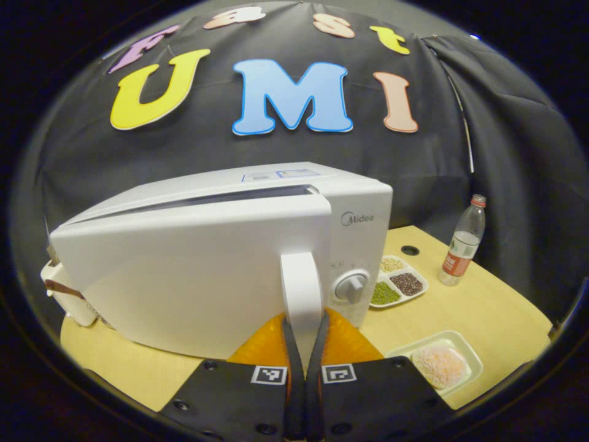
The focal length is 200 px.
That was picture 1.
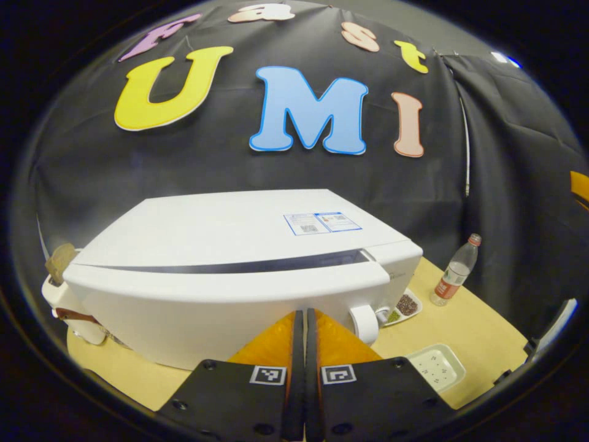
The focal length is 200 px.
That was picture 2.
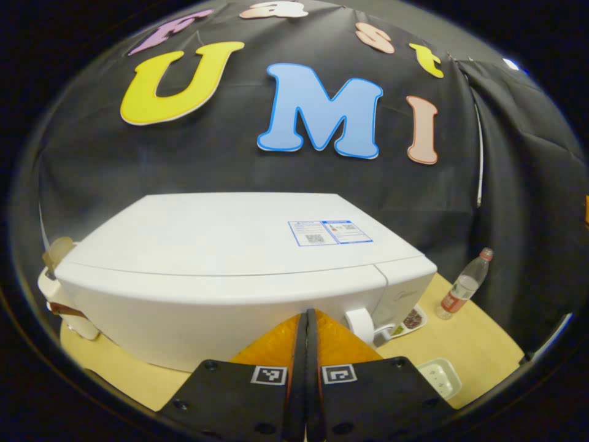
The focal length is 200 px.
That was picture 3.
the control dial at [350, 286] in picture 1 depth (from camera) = 20.0 cm.
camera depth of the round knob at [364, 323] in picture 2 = 13.8 cm.
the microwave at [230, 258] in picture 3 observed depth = 16.2 cm.
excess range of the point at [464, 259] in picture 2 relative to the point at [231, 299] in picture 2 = 19.3 cm.
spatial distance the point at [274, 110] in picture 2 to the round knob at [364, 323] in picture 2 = 54.7 cm.
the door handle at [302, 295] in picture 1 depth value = 10.6 cm.
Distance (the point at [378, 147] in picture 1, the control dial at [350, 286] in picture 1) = 56.1 cm.
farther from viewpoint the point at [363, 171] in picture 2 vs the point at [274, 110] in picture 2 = The point at [363, 171] in picture 2.
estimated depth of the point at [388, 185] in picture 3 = 57.8 cm.
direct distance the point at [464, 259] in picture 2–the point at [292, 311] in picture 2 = 43.0 cm.
